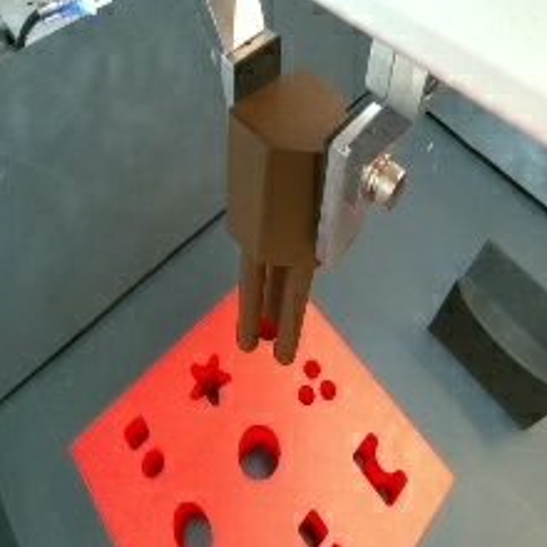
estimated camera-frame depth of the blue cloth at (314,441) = no blue cloth in view
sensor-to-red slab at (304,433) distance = 33.5 cm
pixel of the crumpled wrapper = not found
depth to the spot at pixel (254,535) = 29.9 cm
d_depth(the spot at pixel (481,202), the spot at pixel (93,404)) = 14.3 cm
